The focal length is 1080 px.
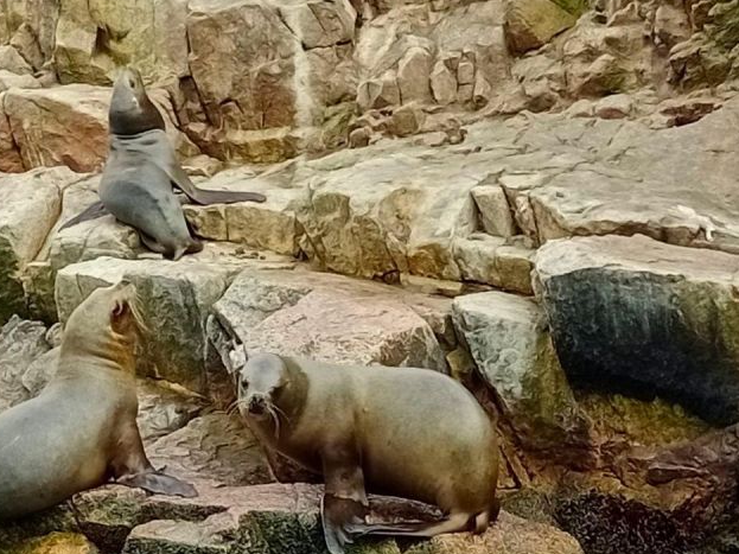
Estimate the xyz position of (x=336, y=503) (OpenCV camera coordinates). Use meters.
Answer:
(-0.12, 0.83, 3.98)

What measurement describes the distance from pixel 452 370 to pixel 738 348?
1279mm

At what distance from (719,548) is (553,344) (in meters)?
1.08

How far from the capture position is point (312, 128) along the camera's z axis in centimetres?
819

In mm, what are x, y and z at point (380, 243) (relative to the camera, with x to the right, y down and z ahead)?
(59, -184, 5967)

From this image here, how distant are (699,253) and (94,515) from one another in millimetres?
2886

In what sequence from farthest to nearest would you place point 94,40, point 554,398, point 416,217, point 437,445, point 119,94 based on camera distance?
point 94,40, point 119,94, point 416,217, point 554,398, point 437,445

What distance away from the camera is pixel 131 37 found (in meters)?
8.79

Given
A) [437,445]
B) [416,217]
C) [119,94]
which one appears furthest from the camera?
[119,94]

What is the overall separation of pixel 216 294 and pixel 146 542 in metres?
1.88

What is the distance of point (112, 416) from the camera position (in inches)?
176

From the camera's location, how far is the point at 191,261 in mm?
6150

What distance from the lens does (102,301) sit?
16.0ft

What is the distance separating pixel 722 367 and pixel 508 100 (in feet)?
11.8

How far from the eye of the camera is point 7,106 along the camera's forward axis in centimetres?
814

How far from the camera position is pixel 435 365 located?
16.4 feet

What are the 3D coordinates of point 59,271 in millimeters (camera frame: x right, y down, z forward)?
(-1770, -33, 6078)

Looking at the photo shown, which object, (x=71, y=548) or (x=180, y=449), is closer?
(x=71, y=548)

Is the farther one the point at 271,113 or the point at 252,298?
the point at 271,113

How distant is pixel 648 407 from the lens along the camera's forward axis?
4.78m

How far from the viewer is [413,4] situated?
8670 mm

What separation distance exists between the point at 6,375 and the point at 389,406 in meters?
3.03

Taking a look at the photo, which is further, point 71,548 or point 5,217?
point 5,217
